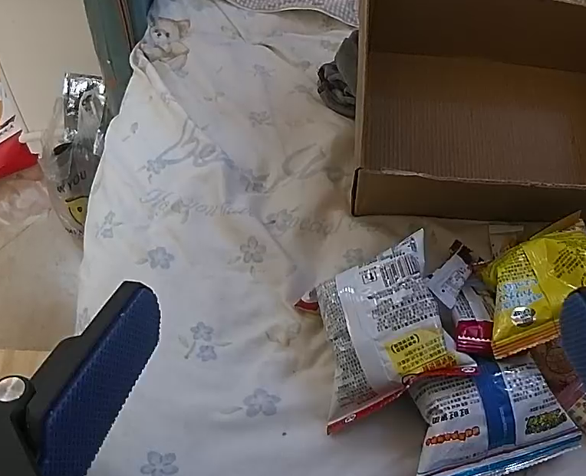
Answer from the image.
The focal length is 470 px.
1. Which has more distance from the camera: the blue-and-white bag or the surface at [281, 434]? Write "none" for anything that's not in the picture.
the surface at [281, 434]
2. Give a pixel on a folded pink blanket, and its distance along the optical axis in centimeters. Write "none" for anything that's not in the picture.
none
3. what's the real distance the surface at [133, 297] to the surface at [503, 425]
about 21.7 cm
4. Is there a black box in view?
no
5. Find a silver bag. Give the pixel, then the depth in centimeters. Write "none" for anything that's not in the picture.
[386, 329], 26.4 cm
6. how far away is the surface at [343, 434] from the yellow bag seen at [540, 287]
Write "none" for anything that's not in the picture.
about 14.8 cm
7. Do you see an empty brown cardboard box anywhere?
yes
